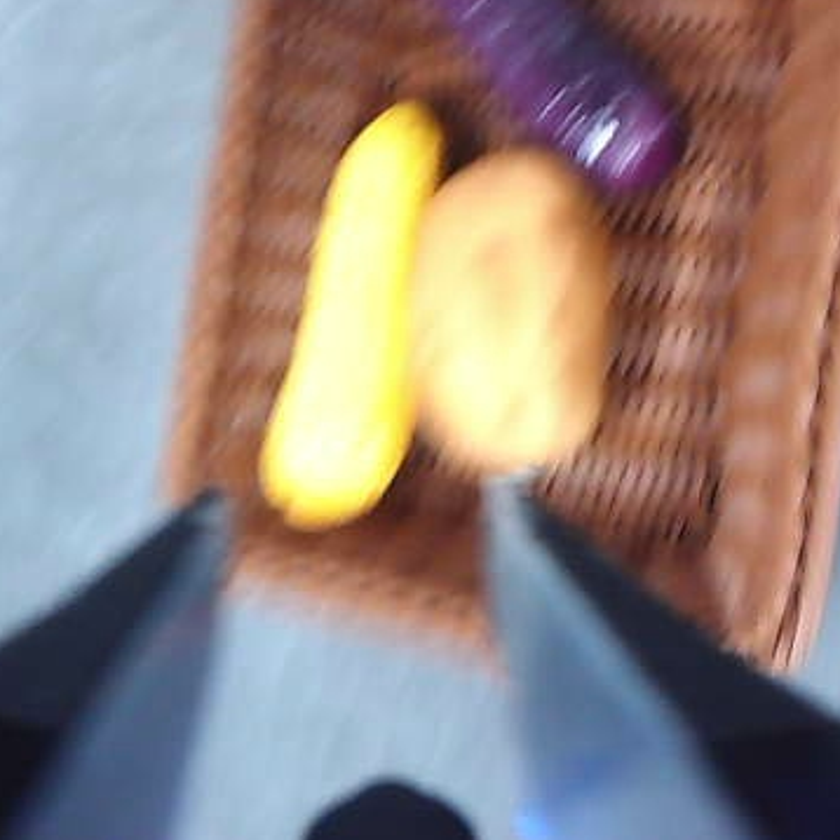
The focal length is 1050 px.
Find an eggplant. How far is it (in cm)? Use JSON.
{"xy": [585, 99], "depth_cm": 29.9}
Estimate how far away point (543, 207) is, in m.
0.288
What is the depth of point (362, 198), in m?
0.326
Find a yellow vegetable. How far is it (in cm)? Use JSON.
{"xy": [346, 404], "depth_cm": 31.8}
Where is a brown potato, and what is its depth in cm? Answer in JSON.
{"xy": [512, 280], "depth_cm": 28.5}
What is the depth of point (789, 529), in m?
0.254
